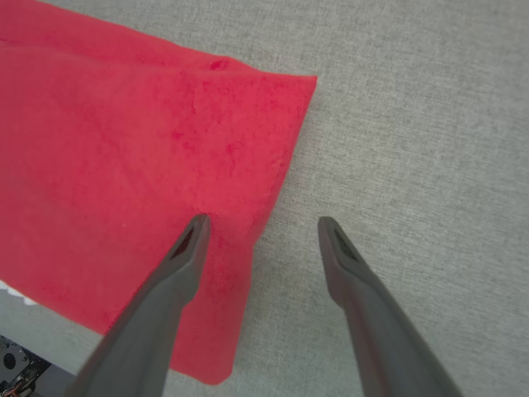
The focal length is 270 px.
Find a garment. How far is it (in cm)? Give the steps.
Location: (93, 154)
Edge pixels: (34, 300), (116, 24)
Span in the image = √((116 − 34)² + (300 − 24)²) = 288 px
Actual span ≈ 15.8 cm
Depth = focal length × actual span / span in the image = 270 × 15.8 / 288 = 14.8 cm
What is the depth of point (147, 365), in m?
0.06
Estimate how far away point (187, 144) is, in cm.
12.3
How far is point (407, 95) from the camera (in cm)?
13.2
